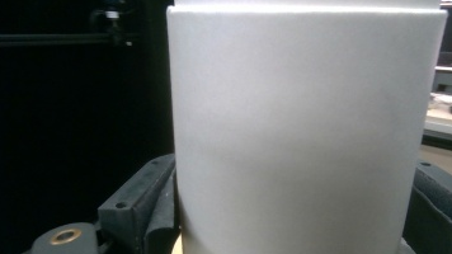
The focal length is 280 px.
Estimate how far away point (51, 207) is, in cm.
94.2
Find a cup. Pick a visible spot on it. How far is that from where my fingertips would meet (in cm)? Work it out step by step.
Where the fingertips would meet: at (281, 166), depth ≈ 11.2 cm
Cup: at (302, 155), depth ≈ 5.4 cm
Forward = object depth - fingertip depth = 5.4 - 11.2 = -5.8 cm
Right of the fingertips ≈ 0.0 cm
Down from the fingertips ≈ -0.5 cm
Distance = √(forward² + right² + down²) = √((-5.8)² + 0.0² + (-0.5)²) = 5.8 cm
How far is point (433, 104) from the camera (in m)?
1.453
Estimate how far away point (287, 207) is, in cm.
5.9
